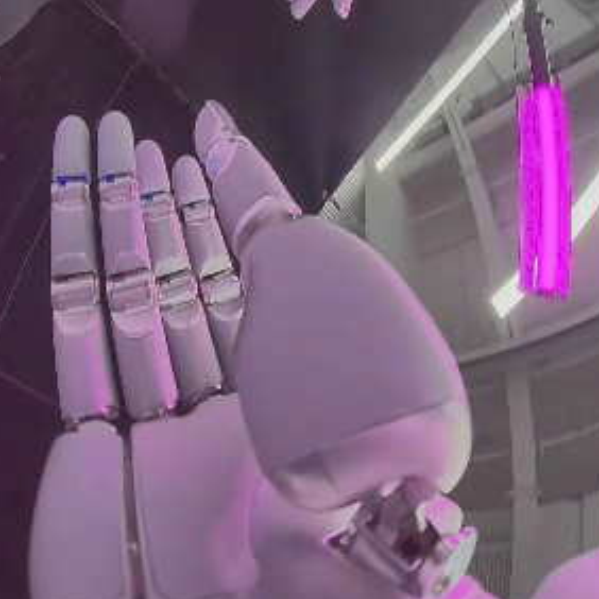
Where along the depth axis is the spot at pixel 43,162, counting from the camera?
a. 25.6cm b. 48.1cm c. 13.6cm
b. 48.1cm
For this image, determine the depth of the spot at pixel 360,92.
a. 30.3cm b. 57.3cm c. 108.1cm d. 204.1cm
c. 108.1cm
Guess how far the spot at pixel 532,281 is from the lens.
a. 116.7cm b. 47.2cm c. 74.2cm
b. 47.2cm
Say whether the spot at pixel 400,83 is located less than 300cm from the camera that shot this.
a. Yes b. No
a. Yes
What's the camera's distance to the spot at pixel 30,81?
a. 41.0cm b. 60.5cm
a. 41.0cm
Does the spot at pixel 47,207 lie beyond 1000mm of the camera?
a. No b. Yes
a. No
